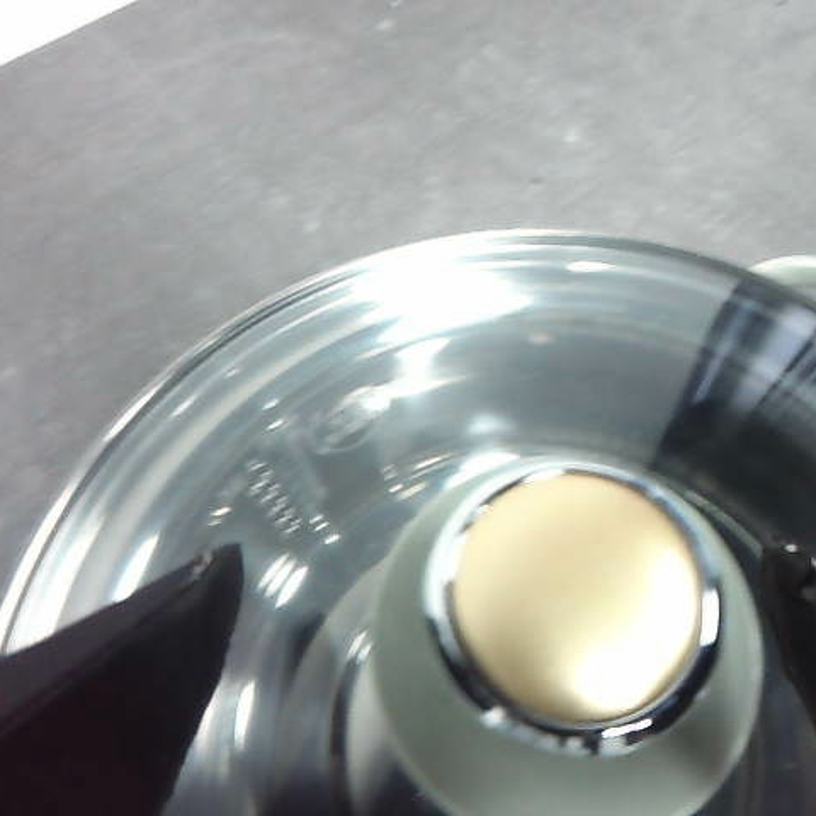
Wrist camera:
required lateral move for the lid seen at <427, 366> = left
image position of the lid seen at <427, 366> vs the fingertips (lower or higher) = higher
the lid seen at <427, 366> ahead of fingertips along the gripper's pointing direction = 10.1 cm
